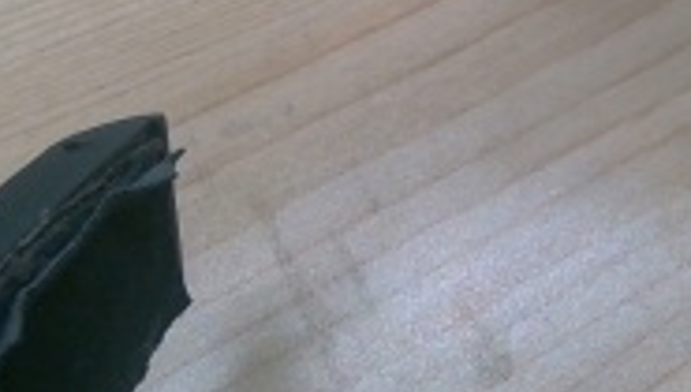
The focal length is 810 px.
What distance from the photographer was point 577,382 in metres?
0.119

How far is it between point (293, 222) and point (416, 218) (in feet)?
0.065

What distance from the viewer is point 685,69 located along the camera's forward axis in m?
0.136

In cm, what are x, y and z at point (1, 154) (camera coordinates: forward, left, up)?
(14.4, 5.7, 0.7)

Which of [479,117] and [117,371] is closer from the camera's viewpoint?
[117,371]

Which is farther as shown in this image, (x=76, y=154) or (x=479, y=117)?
(x=479, y=117)

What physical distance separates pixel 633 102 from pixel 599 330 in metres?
0.040

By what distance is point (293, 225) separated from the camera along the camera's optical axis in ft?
0.436

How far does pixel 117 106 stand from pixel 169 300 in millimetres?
59

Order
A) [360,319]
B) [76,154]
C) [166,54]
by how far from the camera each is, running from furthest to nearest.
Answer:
1. [166,54]
2. [360,319]
3. [76,154]

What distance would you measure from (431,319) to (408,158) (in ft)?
0.088

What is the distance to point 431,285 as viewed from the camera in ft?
0.416

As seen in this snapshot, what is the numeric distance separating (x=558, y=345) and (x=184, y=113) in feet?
0.239

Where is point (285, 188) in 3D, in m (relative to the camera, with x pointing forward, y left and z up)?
(0.136, 0.009, 0.002)

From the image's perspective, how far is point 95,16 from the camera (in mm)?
153

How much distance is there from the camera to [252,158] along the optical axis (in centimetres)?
13.8

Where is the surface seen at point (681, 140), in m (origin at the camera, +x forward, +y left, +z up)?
(0.131, -0.057, 0.009)

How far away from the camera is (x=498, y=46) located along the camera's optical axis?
0.141 meters

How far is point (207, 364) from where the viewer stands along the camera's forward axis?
0.126m

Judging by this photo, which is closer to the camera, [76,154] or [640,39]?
[76,154]

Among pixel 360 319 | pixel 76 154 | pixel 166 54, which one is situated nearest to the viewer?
pixel 76 154

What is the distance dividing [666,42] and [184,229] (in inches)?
3.50

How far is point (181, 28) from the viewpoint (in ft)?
0.491
